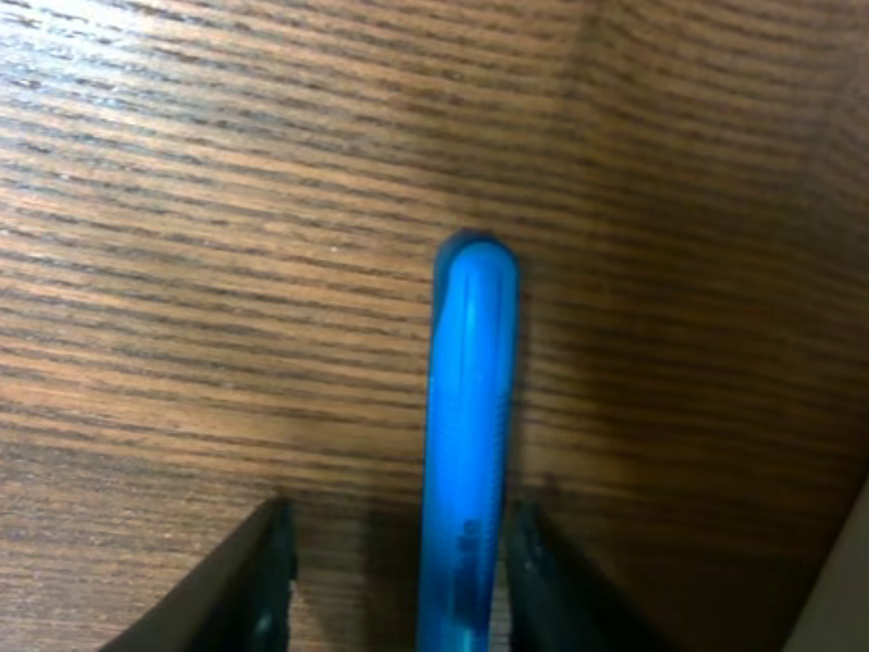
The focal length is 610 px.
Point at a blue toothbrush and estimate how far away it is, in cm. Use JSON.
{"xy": [472, 353], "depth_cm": 8.2}
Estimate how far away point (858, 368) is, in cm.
10.1
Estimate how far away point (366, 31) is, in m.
0.080
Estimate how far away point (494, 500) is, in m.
0.089
